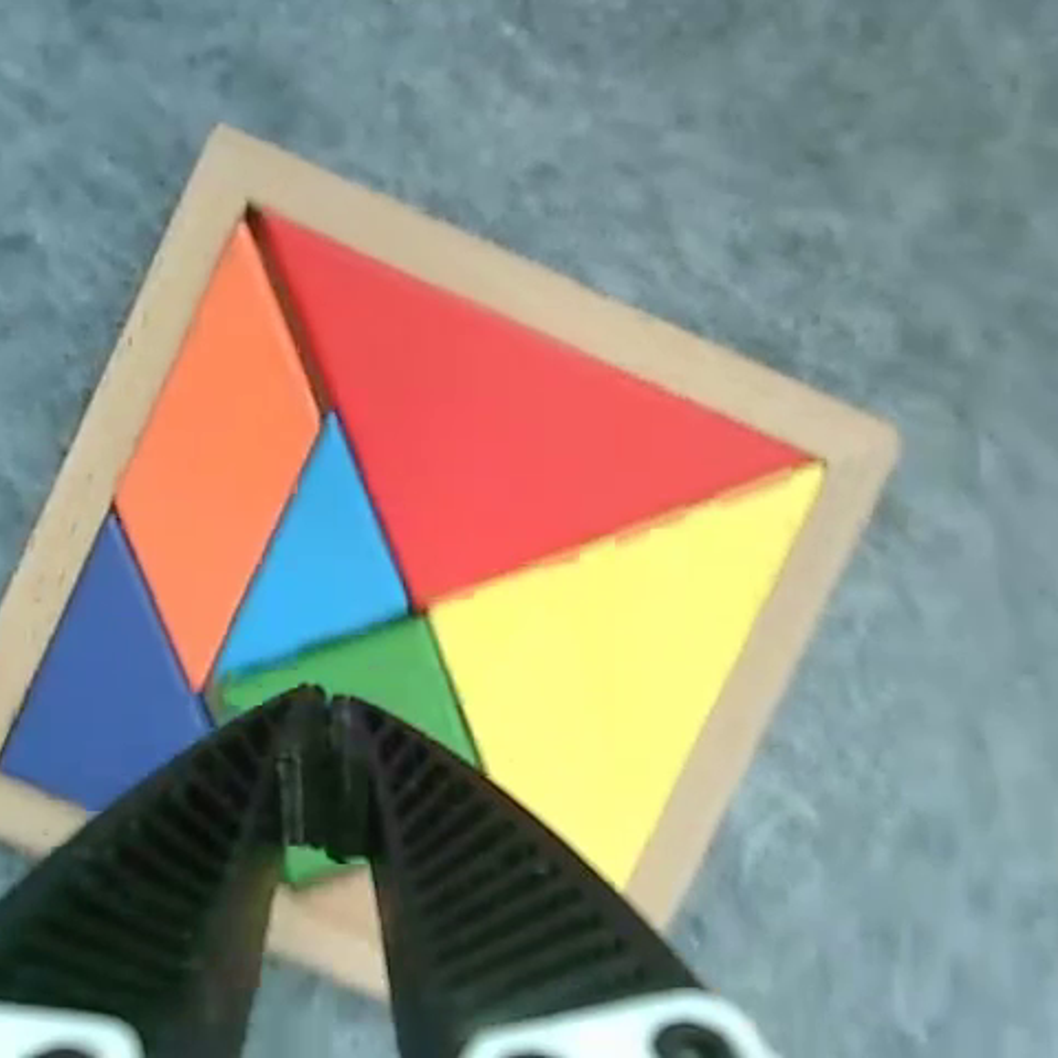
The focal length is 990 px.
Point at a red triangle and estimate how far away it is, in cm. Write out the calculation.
Position in the image: (508, 450)
Endpoints: (415, 600), (536, 333)
Span in the image = sqrt((536 - 415)^2 + (600 - 333)^2) = 293 px
Actual span ≈ 4.7 cm
Distance from the camera = focal length * actual span / span in the image = 990 * 4.7 / 293 = 15.9 cm
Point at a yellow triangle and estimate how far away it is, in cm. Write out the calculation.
Position in the image: (591, 660)
Endpoints: (512, 574), (724, 679)
Span in the image = sqrt((724 - 512)^2 + (679 - 574)^2) = 237 px
Actual span ≈ 3.9 cm
Distance from the camera = focal length * actual span / span in the image = 990 * 3.9 / 237 = 16.3 cm
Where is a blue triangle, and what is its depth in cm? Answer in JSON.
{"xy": [327, 583], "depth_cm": 16.0}
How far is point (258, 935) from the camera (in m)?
0.104
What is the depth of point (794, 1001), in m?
0.177
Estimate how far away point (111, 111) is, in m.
0.163
